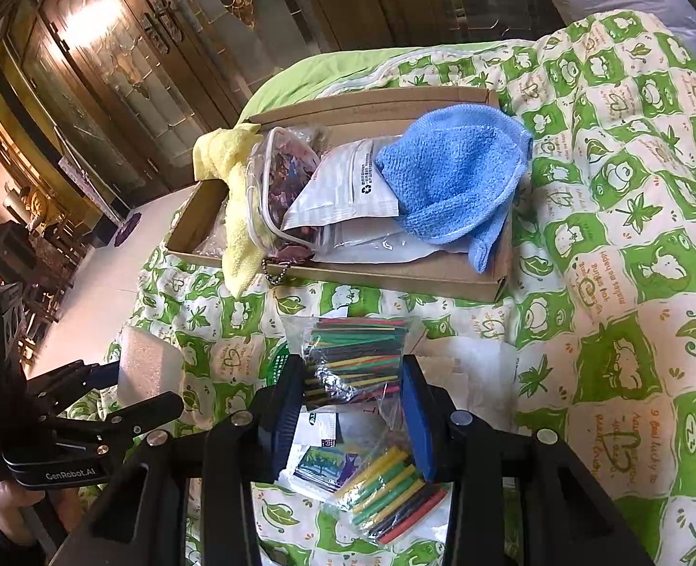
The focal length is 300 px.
the surface at [434, 124] depth value = 160 millimetres
the surface at [176, 116] distance to camera = 1183 millimetres
greater camera distance (the surface at [311, 360], the surface at [216, 110]) = the surface at [216, 110]
the surface at [306, 121] z-depth = 314 millimetres
the surface at [150, 87] compared to the surface at [460, 173], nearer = the surface at [460, 173]
